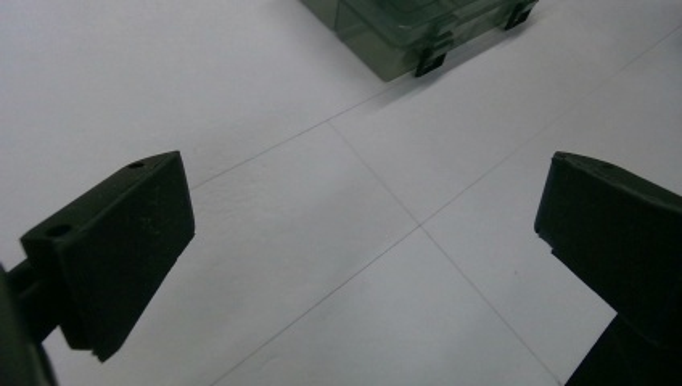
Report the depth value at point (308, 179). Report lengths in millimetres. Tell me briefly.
Point (308, 179) lies at roughly 213 millimetres from the camera.
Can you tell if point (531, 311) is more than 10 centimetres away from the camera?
Yes.
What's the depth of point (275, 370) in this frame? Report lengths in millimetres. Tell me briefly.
The distance from the camera to point (275, 370) is 160 millimetres.
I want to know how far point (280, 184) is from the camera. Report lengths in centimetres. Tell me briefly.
Point (280, 184) lies at roughly 20.8 centimetres from the camera.
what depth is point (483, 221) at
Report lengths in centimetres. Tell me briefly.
From the viewpoint of this photo, point (483, 221) is 21.7 centimetres away.
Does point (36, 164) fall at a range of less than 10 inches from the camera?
Yes.
